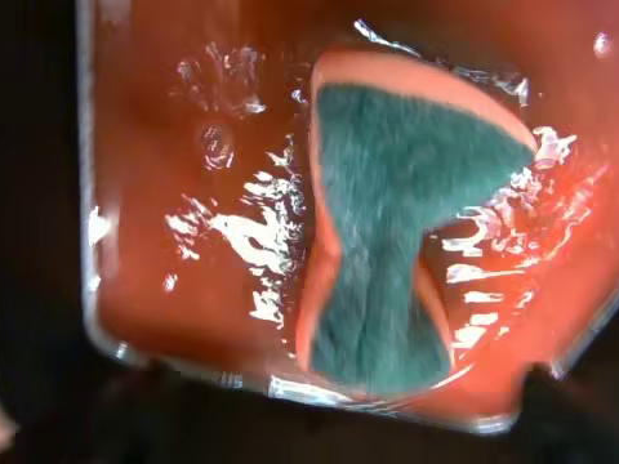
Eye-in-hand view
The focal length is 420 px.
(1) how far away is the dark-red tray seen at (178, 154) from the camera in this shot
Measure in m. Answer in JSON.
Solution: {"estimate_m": 0.125}
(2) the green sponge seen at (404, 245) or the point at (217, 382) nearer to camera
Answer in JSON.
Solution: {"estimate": "green sponge seen at (404, 245)"}
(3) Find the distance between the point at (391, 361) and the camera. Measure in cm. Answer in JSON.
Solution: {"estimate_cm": 12.1}
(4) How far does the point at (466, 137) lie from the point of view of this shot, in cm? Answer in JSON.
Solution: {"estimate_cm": 8.8}
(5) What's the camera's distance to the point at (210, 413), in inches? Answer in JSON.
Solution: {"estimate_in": 6.2}
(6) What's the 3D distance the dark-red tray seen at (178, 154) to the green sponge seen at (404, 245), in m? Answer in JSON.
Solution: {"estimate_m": 0.070}
